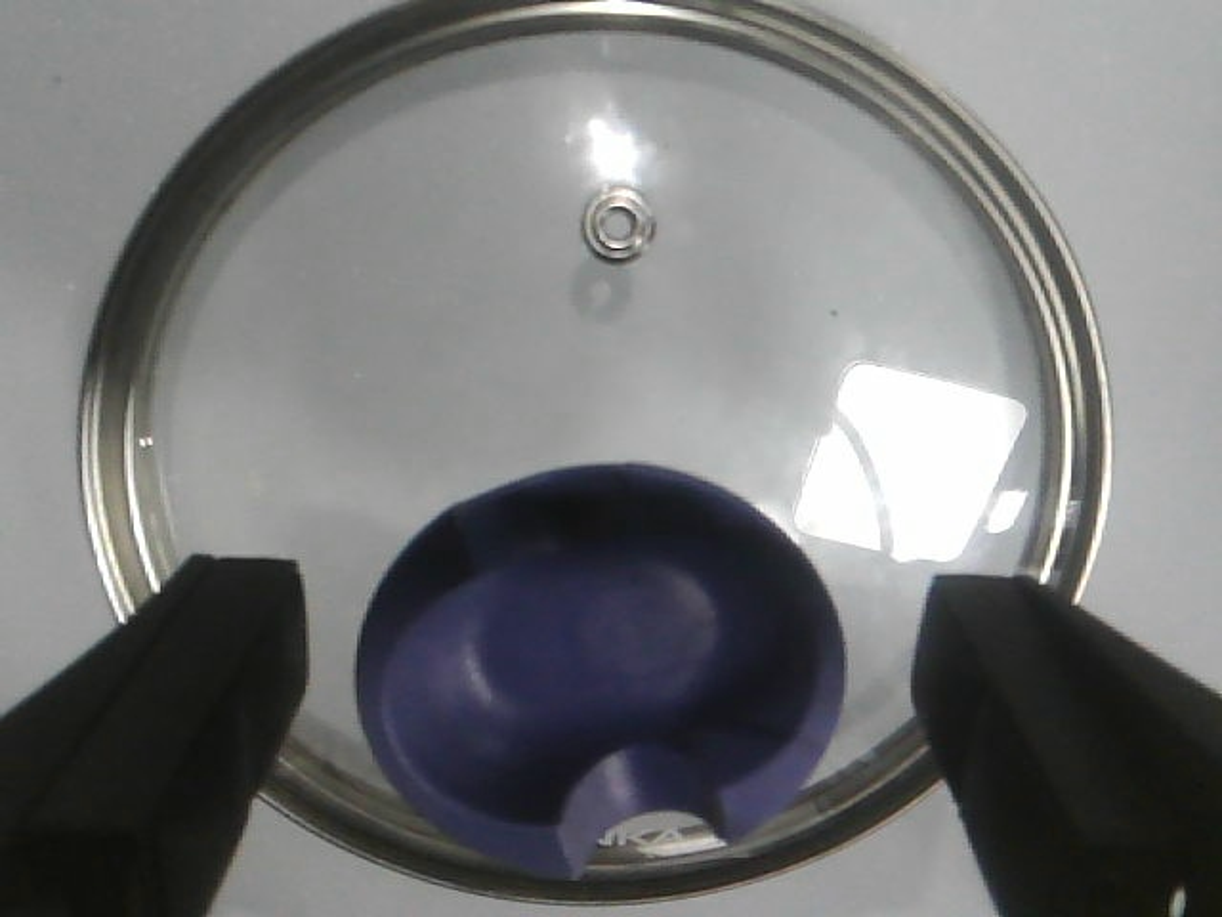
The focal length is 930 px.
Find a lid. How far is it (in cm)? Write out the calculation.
Position in the image: (503, 239)
Edge pixels: (83, 449), (1106, 449)
Size in the image = 1106 - 83 = 1023 px
True size ≈ 17.9 cm
Distance = focal length * true size / size in the image = 930 * 17.9 / 1023 = 16.3 cm
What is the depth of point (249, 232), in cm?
15.6
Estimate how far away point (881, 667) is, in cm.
18.7
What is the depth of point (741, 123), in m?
0.15
